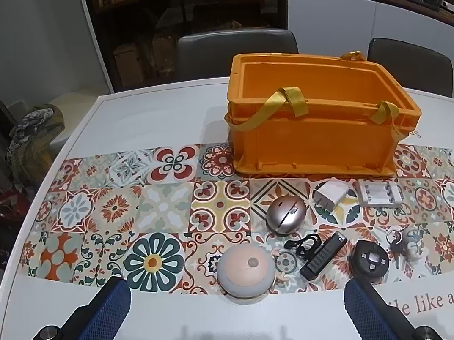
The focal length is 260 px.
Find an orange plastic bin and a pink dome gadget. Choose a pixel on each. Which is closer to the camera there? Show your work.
Orange plastic bin: pixel (335, 140), depth ≈ 36.7 cm
Pink dome gadget: pixel (246, 269), depth ≈ 30.1 cm
Compare the depths: 30.1 < 36.7
Closer to the camera: pink dome gadget
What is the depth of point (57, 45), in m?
1.102
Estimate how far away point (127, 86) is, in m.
1.185
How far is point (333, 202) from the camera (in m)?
0.364
